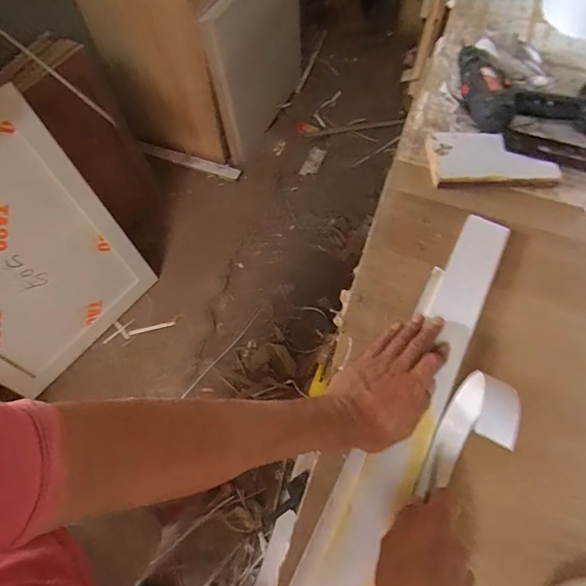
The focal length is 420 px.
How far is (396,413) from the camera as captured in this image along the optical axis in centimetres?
37.9

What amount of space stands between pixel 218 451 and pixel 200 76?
4.751 feet

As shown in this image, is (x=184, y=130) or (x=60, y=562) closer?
(x=60, y=562)

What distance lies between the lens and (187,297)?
1355 millimetres

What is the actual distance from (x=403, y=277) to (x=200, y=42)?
1.174m

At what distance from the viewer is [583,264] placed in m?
0.493

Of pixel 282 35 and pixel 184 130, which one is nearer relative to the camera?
pixel 282 35

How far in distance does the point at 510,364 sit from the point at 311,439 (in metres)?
0.241

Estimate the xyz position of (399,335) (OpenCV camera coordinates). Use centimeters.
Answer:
(11.3, 4.5, 43.9)

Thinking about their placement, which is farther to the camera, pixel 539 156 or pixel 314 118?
pixel 314 118

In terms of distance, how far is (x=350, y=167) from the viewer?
165.8cm

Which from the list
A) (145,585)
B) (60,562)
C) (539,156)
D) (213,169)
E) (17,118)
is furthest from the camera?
(213,169)

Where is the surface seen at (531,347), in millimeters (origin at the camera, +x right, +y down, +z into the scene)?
(257, 58, 447)

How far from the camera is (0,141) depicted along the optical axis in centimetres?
86.7

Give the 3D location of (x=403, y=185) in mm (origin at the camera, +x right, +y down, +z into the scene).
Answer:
(148, -144, 559)

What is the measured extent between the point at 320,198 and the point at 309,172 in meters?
0.114

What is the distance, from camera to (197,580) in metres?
1.023

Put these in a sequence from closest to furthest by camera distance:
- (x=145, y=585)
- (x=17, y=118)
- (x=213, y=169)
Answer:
(x=17, y=118) → (x=145, y=585) → (x=213, y=169)

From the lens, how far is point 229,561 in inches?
40.84

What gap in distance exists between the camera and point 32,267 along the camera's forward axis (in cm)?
104.3

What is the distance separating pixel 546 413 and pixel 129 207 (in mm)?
1335

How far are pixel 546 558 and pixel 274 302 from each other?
1043 mm

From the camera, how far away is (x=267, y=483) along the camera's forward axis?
3.640 feet
